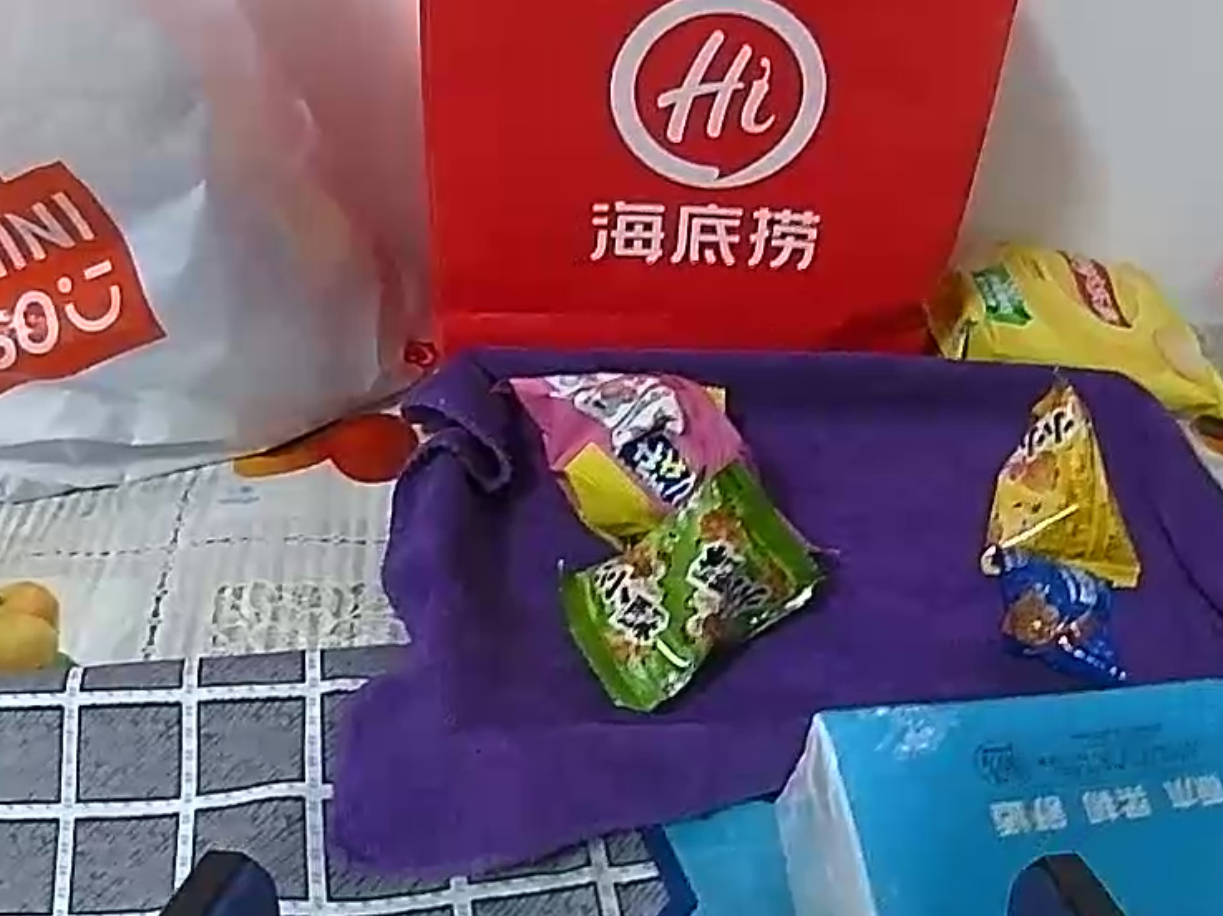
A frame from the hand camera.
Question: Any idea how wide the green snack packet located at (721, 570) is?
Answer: about 1.7 inches

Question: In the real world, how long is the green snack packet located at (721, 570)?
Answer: about 3.2 inches

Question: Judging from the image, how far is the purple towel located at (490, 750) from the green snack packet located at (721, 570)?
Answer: about 3.6 inches

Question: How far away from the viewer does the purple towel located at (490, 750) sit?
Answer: about 10.9 inches

